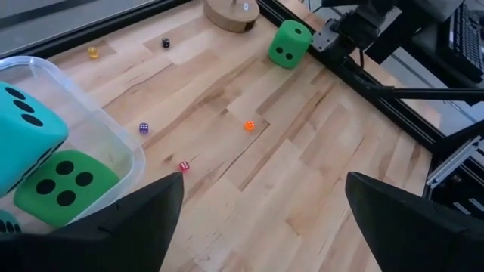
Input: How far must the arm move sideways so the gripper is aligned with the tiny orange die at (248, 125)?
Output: For the tiny orange die at (248, 125): 0.3cm left.
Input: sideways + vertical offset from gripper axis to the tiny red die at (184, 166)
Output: Move 11.0cm left and 12.7cm down.
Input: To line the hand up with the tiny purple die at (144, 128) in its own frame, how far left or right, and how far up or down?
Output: You'd move 17.6cm left and 6.6cm down.
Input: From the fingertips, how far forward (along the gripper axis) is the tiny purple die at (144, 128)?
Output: The tiny purple die at (144, 128): 28.7cm.
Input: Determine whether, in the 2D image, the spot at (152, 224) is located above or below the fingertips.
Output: The spot at (152, 224) appears below the fingertips in the 2D image.
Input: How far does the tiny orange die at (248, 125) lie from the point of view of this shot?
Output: Approximately 48.3cm.
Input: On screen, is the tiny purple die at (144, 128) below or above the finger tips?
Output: In the camera image, the tiny purple die at (144, 128) is above the finger tips.
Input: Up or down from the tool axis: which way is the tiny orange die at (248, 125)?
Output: You'd move down.
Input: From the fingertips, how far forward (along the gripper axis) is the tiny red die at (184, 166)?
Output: The tiny red die at (184, 166) is 26.7cm ahead.
